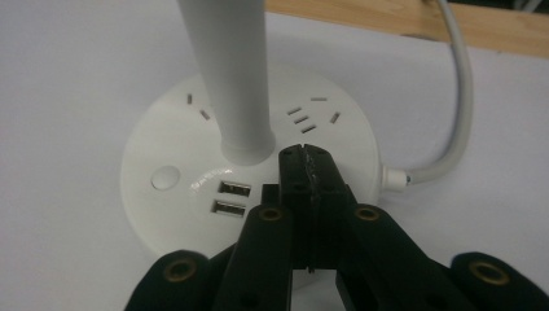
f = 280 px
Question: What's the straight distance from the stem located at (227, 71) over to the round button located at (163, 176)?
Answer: 5.9 centimeters

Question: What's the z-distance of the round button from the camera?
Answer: 11.9 centimeters

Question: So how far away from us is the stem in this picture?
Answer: 8.4 centimeters

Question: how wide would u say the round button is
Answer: 1.2 centimeters

